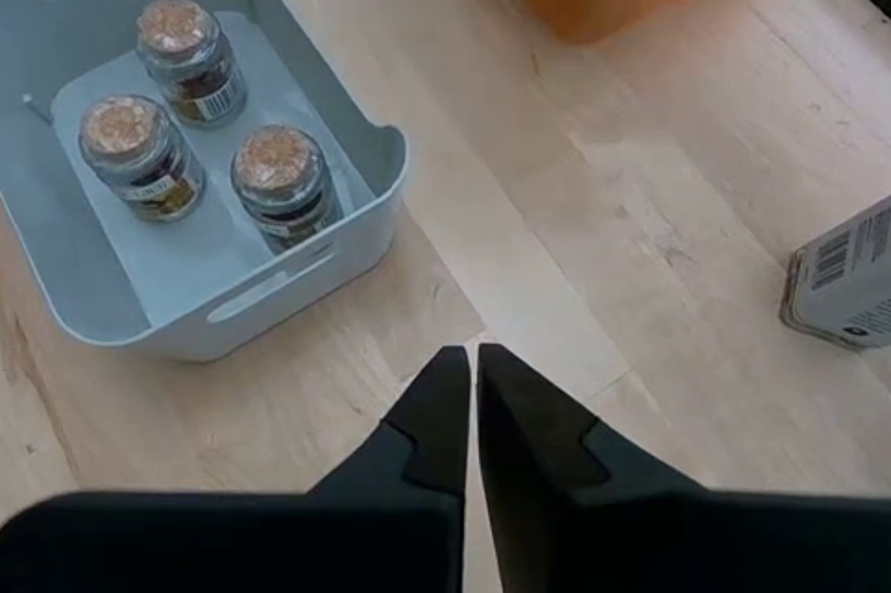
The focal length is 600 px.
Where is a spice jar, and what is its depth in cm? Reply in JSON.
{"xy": [135, 150], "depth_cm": 24.6}
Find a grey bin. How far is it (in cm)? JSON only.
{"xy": [172, 289], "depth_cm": 28.4}
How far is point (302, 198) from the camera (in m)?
0.243
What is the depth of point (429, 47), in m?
0.333
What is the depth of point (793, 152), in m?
0.312
